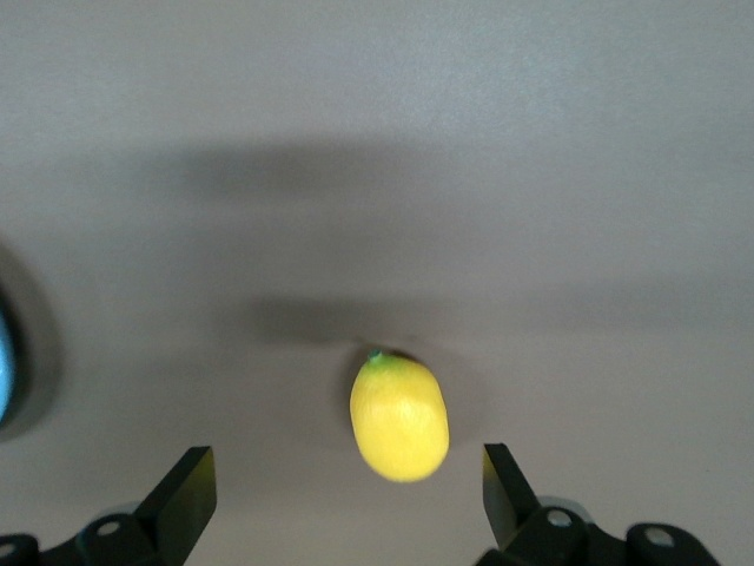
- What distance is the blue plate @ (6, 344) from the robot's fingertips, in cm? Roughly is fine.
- ~28 centimetres
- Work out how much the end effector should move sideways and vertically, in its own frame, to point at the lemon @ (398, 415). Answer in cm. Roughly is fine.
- Right 2 centimetres, down 3 centimetres
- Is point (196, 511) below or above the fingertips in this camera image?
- Below
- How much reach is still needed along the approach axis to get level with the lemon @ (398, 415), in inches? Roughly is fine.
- ~4 inches
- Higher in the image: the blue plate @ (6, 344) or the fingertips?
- The blue plate @ (6, 344)
